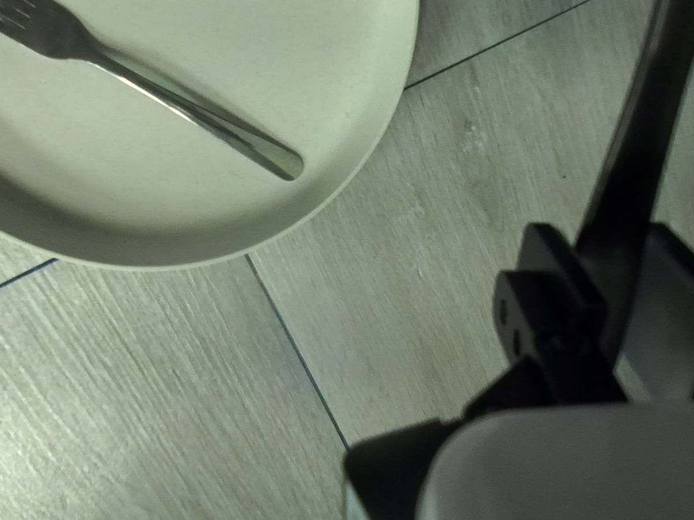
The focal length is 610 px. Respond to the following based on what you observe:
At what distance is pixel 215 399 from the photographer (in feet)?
1.143

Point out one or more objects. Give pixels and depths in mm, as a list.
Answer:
- knife (662, 100): 149 mm

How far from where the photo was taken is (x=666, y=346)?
0.134m

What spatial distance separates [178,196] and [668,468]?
0.885 feet

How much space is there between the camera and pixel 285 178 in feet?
1.043

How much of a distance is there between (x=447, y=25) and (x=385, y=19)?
38 millimetres

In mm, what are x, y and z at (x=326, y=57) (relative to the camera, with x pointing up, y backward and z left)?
(102, -311, 10)

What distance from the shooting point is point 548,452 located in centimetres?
7.7

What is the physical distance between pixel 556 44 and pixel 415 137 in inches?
3.76

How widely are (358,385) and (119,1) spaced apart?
0.789ft

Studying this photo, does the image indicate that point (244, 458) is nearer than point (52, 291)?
No

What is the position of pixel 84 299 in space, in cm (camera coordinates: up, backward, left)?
(-2.1, -31.4, 13.5)

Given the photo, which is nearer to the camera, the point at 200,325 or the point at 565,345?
the point at 565,345

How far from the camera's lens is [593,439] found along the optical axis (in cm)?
7.8

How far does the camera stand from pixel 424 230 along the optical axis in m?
0.354

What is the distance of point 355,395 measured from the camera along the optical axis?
0.372 m

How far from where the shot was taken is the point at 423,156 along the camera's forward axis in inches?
13.44

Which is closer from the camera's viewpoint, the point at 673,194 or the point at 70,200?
the point at 70,200
